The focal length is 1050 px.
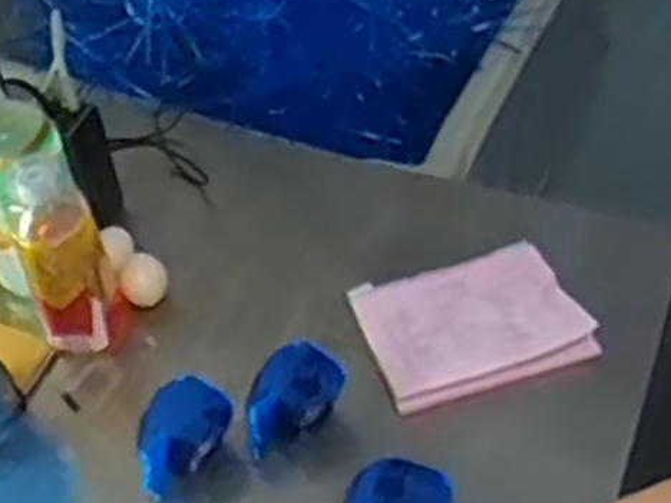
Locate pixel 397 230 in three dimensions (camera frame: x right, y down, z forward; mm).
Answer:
(59, -21, 1003)

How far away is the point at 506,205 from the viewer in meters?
1.030

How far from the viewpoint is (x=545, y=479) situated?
2.819ft

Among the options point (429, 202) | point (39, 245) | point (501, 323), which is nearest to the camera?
point (39, 245)

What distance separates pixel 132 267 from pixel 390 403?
26.6 cm

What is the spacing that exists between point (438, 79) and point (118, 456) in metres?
0.688

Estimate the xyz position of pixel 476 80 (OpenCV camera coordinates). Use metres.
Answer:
(0.182, -0.221, 1.361)

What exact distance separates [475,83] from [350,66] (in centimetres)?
17.2

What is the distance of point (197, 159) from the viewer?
3.514 ft

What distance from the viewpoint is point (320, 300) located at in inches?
36.88

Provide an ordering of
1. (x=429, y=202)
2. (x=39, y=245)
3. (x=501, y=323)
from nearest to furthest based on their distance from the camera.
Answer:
(x=39, y=245)
(x=501, y=323)
(x=429, y=202)

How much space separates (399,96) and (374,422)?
0.585 m

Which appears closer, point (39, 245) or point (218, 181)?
point (39, 245)

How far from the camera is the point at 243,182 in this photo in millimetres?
1050

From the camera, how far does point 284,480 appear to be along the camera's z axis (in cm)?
84.3

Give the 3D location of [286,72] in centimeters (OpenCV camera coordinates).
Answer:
(-6.2, -22.5, 130.9)

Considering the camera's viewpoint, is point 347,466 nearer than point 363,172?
Yes

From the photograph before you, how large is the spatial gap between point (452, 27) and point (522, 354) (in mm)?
589

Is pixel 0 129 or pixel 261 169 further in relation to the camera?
pixel 261 169

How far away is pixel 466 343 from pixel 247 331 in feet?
0.623

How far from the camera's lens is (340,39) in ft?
4.241

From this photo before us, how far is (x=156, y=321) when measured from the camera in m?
0.931

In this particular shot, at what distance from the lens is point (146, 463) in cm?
80.8
